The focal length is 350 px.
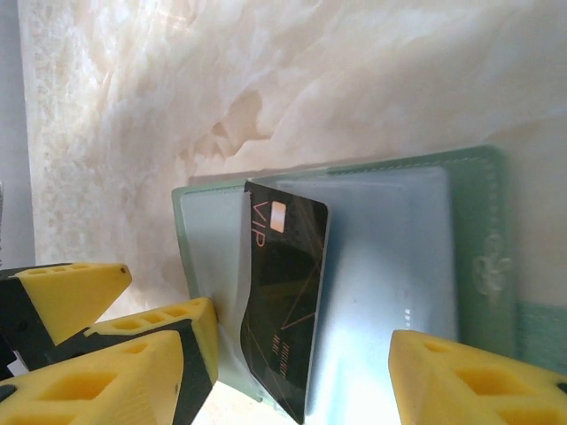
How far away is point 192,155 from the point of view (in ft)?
0.66

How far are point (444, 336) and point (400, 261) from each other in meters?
0.03

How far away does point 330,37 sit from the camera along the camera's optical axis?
129 mm

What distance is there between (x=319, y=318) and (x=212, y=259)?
7.4cm

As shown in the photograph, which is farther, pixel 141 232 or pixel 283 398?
pixel 141 232

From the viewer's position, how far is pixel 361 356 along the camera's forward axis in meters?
0.12

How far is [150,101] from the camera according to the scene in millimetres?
236

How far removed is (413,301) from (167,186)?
167 mm

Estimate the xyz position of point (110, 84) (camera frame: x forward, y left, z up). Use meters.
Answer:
(0.285, 0.143, 0.109)

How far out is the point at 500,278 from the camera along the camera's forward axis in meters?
0.09

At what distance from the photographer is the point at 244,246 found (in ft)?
0.54

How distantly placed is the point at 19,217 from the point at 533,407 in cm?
69.8

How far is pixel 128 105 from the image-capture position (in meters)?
0.26

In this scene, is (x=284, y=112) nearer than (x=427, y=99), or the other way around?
(x=427, y=99)

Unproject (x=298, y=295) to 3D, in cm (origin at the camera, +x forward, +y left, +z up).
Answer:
(13.7, -0.6, -3.1)

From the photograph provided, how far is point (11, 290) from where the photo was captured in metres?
0.19

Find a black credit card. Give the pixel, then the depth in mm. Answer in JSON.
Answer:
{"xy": [288, 292], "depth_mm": 141}

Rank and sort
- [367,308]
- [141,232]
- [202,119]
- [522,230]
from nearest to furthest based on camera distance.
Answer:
[522,230] → [367,308] → [202,119] → [141,232]

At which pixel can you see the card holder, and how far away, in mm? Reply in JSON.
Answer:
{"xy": [389, 247], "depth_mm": 115}
